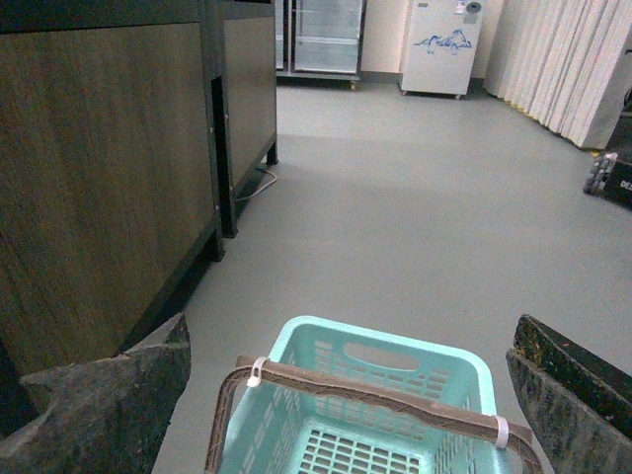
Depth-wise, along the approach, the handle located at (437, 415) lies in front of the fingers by 13.0 centimetres.
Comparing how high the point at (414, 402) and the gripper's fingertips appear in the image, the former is lower.
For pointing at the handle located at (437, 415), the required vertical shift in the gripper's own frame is down.
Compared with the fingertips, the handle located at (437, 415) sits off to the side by 9.2 centimetres right.
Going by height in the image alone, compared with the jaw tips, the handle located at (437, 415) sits lower.
